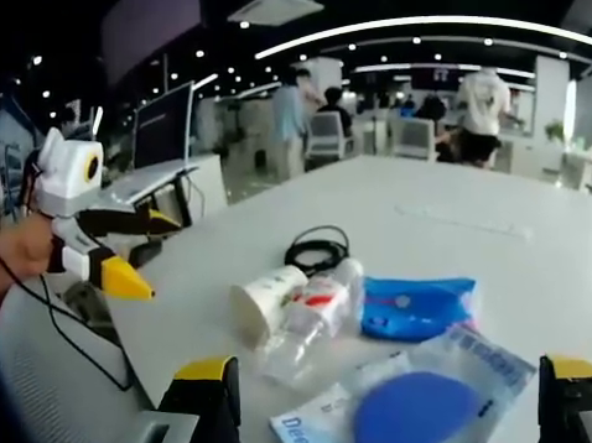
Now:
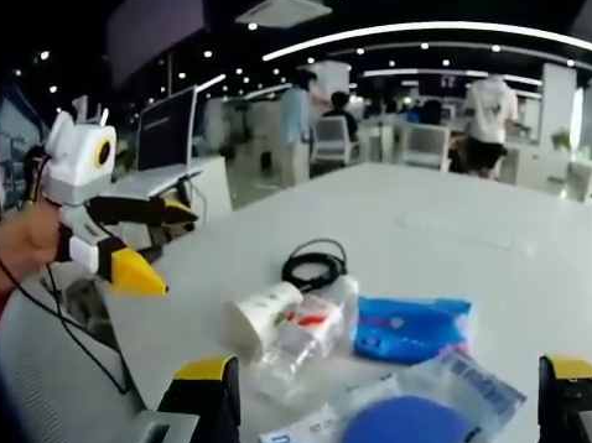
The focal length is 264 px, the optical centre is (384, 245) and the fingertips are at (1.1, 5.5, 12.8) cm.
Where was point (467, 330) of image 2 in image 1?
[472, 307]
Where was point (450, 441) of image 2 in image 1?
[463, 415]
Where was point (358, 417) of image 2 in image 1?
[370, 395]
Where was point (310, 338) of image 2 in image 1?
[317, 318]
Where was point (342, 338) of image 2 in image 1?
[349, 318]
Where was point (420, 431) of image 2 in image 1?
[432, 406]
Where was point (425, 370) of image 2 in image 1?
[434, 346]
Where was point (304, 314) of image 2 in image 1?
[310, 294]
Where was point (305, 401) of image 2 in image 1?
[314, 382]
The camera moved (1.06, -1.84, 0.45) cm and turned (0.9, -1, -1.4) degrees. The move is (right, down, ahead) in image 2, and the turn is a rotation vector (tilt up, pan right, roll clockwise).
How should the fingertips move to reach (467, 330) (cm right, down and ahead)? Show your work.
Match in image 1: (472, 307)
Lens distortion: too large to triangulate
Depth ~ 30.8 cm
Right of the camera ~ 10.6 cm
Down from the camera ~ 10.7 cm
Offset = (right, down, depth) - fingertips = (10.6, 10.7, 30.8) - (1.1, 5.5, 12.8) = (9.5, 5.2, 18.0) cm
If I closed now, would that point be between the fingertips? no
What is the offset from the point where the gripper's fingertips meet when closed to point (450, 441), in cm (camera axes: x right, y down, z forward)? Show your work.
Match in image 1: (463, 415)
Lens distortion: too large to triangulate
Depth ~ 17.1 cm
Right of the camera ~ 5.5 cm
Down from the camera ~ 16.4 cm
Offset = (right, down, depth) - fingertips = (5.5, 16.4, 17.1) - (1.1, 5.5, 12.8) = (4.4, 10.9, 4.3) cm
If I closed now, would that point be between the fingertips? no
